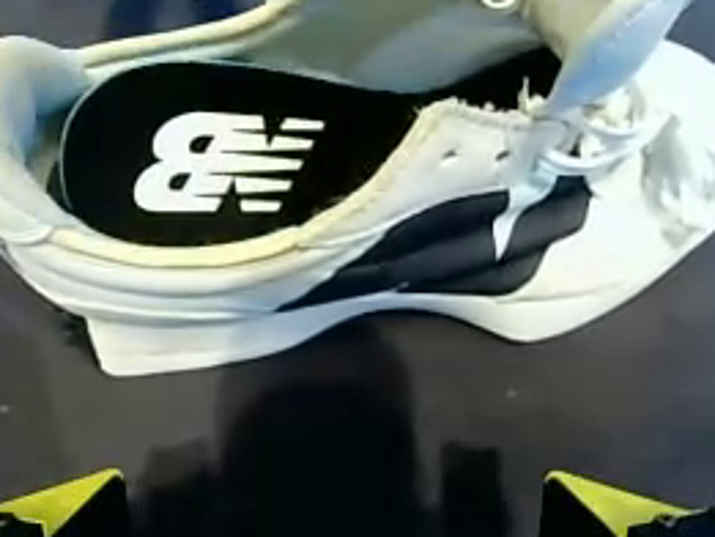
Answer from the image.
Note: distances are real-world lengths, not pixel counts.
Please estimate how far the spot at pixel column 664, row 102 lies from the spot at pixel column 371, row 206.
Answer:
distance from the spot at pixel column 664, row 102 to the spot at pixel column 371, row 206 is roughly 10.2 cm
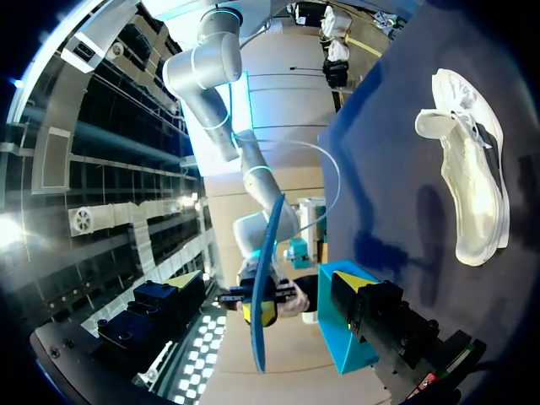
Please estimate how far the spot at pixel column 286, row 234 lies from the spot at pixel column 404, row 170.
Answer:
distance from the spot at pixel column 286, row 234 to the spot at pixel column 404, row 170 is roughly 35.1 cm
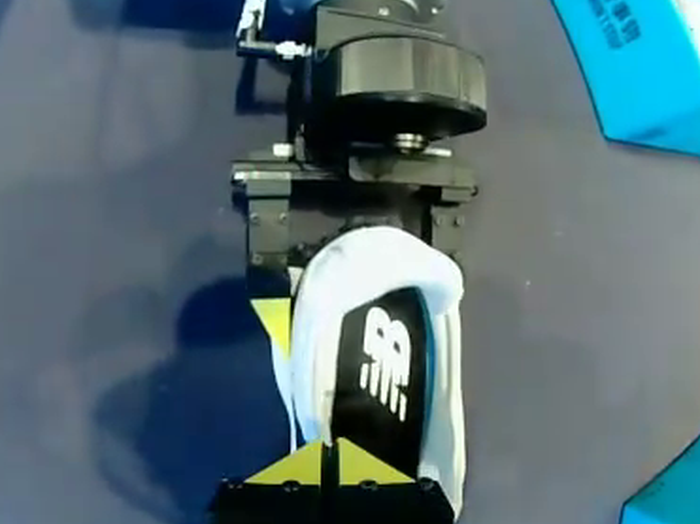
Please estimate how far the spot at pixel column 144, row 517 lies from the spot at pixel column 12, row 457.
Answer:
distance from the spot at pixel column 144, row 517 to the spot at pixel column 12, row 457 is roughly 11.1 cm
